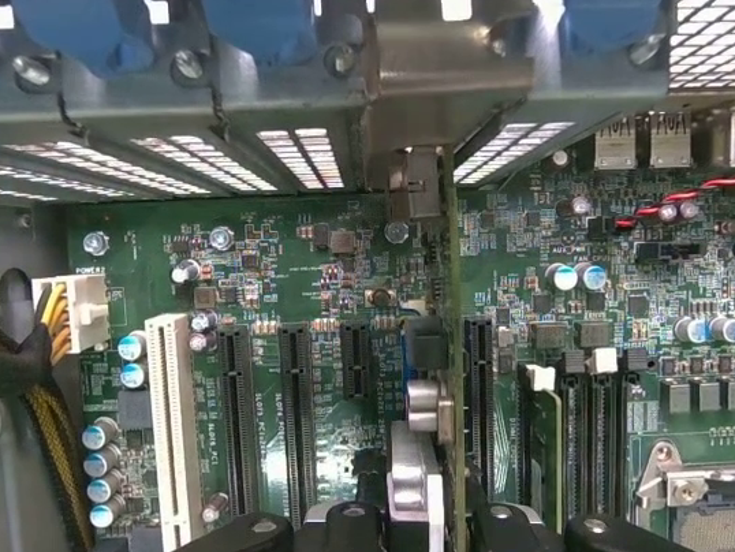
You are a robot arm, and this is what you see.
Taking the blue clips at <71, 15> as the closer one, how much farther is the motherboard at <306, 252> (cm)? Answer: 12.3 centimetres.
The point at <521, 239> — depth (cm)? Answer: 18.3 centimetres.
From where this photo was taken, how far away is the point at <627, 185> (cm)? Answer: 18.2 centimetres.
What's the distance to the point at <123, 375> from the camera position (cm)? Answer: 17.8 centimetres.
what is distance of the point at <148, 327> to the camera
Use cm. Answer: 17.0 centimetres.
Let me check the distance from the blue clips at <71, 15> to the motherboard at <306, 252>. Use cm. Answer: 12.5 centimetres.
From where this photo was taken, how far away is the point at <522, 452> (cm)? Answer: 18.4 centimetres.
